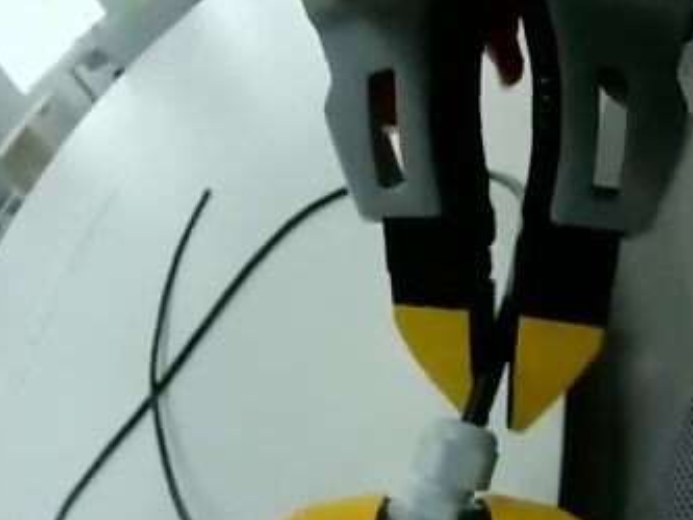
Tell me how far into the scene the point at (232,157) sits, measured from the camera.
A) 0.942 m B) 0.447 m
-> B) 0.447 m
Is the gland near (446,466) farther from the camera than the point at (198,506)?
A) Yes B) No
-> B) No
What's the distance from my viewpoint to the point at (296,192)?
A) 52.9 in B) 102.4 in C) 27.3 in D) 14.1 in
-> D) 14.1 in
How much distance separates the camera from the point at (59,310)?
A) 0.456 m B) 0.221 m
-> A) 0.456 m
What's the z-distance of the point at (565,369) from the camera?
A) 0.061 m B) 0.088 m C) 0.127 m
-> B) 0.088 m
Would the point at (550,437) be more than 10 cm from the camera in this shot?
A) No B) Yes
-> B) Yes
